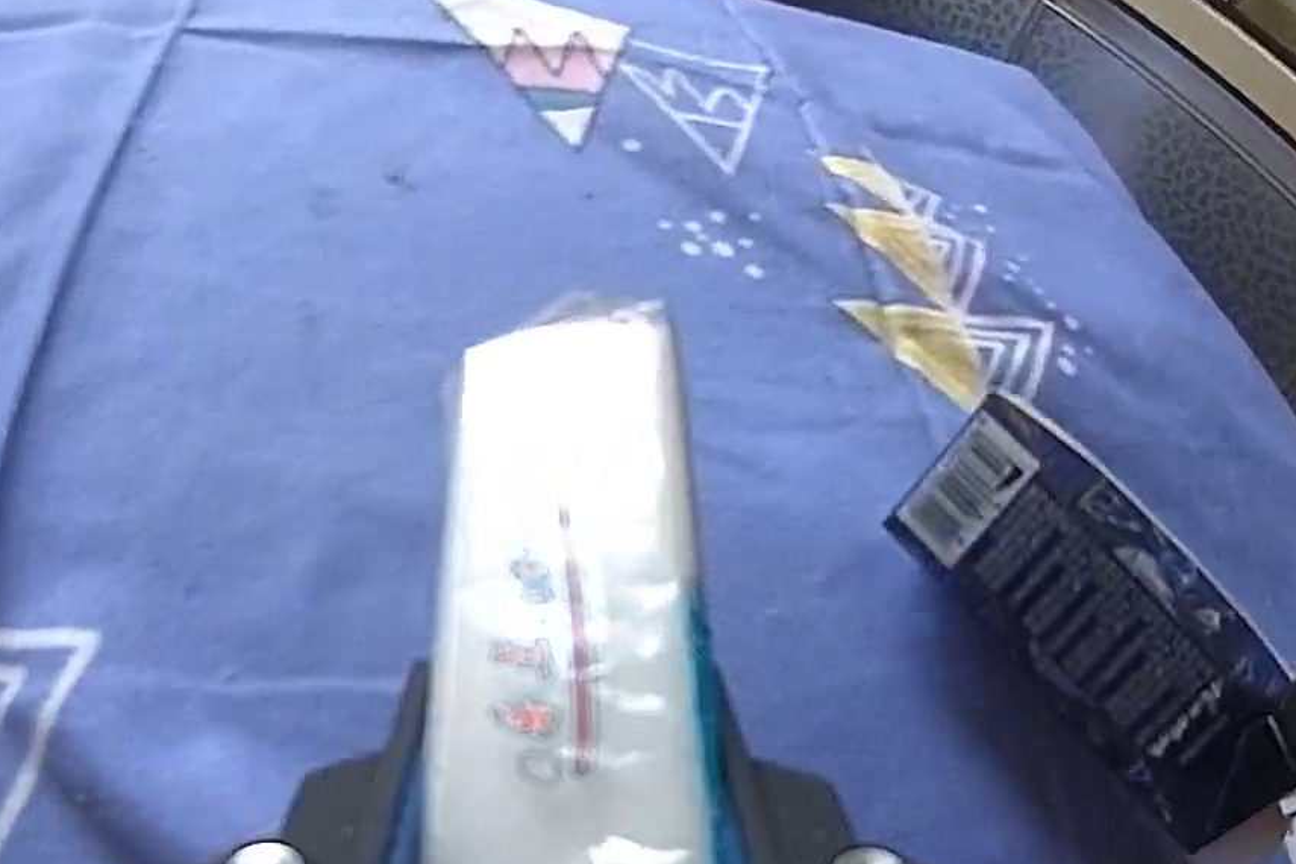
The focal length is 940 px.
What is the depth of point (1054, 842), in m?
0.204
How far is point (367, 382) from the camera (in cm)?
23.6
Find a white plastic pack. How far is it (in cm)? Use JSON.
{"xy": [567, 804], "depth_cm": 10.6}
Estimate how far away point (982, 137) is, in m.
0.423
